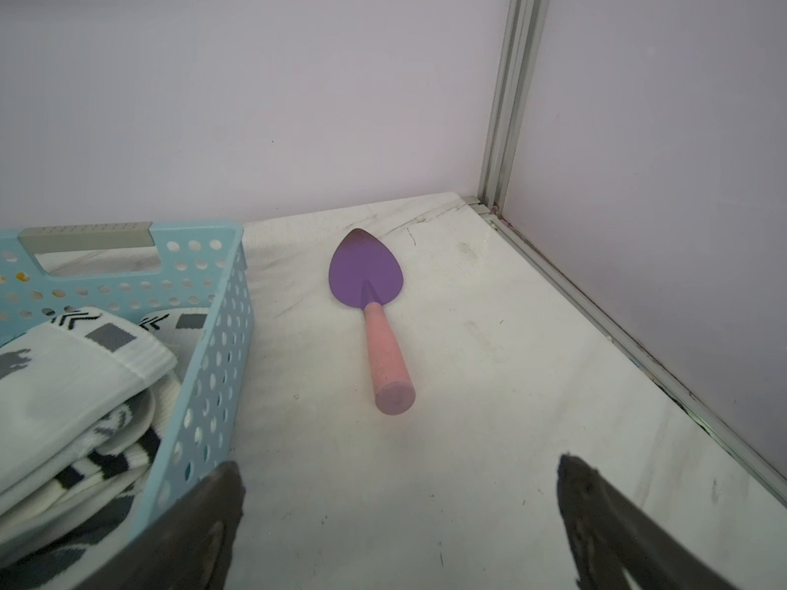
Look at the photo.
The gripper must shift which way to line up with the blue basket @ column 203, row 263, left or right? Left.
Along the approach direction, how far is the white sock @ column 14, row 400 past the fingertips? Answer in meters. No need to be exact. Around 0.05 m.
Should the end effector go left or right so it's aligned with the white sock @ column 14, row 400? Left.
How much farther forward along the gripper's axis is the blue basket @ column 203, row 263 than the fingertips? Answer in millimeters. Around 171 mm.
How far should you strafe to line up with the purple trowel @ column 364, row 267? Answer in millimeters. Left 34 mm.
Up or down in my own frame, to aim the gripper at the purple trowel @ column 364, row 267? Down.
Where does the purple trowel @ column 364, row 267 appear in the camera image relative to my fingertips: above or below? Above.
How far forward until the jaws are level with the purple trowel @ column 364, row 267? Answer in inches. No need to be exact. Around 9 in.
